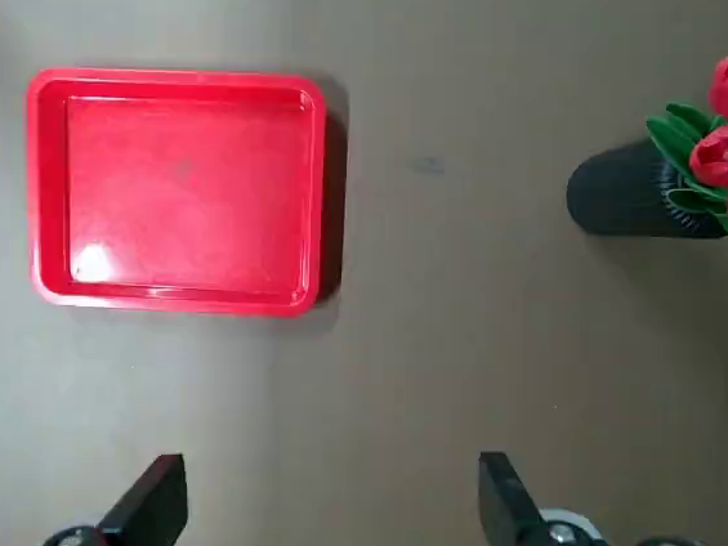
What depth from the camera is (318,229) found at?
551 millimetres

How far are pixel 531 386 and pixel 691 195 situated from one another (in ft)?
1.027

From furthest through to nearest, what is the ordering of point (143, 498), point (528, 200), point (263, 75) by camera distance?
point (528, 200)
point (263, 75)
point (143, 498)

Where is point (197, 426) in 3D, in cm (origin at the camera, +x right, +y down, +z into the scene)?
(-20.4, 18.9, 60.7)

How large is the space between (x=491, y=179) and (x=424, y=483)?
1.226 feet

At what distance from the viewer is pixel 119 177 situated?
0.582 metres

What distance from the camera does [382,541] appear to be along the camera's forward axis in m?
0.612

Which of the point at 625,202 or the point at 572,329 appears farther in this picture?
the point at 572,329

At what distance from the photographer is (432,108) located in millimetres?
568

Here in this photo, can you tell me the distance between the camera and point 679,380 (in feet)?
1.922

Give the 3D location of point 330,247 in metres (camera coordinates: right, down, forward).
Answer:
(-0.039, -0.029, 0.584)

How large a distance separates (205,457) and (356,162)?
1.321 ft

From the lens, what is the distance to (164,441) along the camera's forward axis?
0.609 m

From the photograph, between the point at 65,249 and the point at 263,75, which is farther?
the point at 65,249

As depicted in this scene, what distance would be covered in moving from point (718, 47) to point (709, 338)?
32.9 centimetres

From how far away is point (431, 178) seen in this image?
1.884 ft

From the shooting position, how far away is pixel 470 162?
57.2cm

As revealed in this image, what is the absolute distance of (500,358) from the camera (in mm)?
590

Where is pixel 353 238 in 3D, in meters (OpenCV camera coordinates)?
(-0.012, -0.040, 0.582)

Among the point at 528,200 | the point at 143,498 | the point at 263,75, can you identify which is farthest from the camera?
the point at 528,200

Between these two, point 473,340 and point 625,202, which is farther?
point 473,340

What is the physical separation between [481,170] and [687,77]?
0.819 feet

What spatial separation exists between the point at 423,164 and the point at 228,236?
240 millimetres
